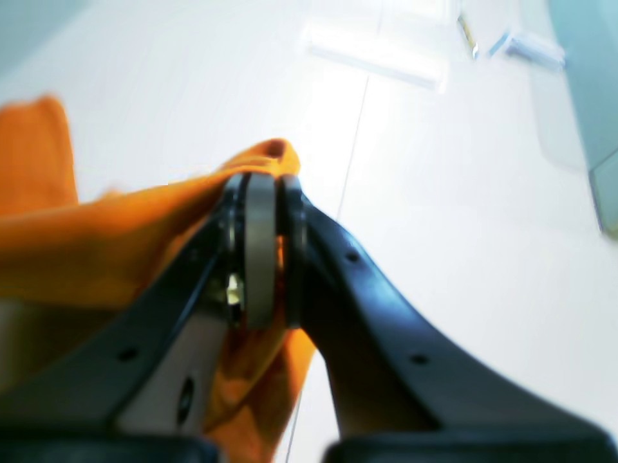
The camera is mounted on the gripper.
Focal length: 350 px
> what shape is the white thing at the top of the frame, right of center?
long, narrow bar
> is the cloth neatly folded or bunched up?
bunched up
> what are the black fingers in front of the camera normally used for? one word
gripping
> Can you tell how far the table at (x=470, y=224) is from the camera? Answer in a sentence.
The distance from the camera to the table at (x=470, y=224) is 42.2 centimeters.
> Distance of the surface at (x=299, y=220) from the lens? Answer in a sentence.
The camera depth at the surface at (x=299, y=220) is 9.3 centimeters.
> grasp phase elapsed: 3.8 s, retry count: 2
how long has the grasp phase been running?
The grasp phase has been running for 3.8 s.
